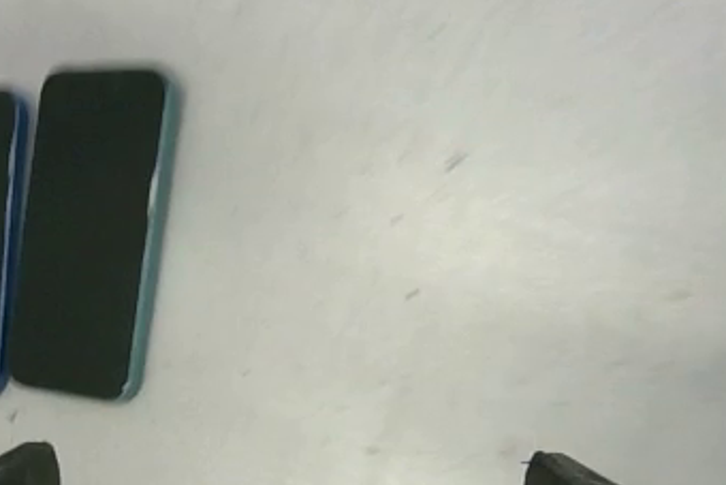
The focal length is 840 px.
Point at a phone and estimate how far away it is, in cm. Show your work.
Location: (105, 120)
Opposite edges: (71, 392), (113, 72)
Size in pixels = sqrt((113 - 71)**2 + (392 - 72)**2) = 323 px
True size ~ 14.1 cm
Distance = focal length * true size / size in pixels = 840 * 14.1 / 323 = 36.7 cm
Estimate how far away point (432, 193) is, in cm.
31.7
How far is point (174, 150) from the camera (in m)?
0.364
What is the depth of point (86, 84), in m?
0.373
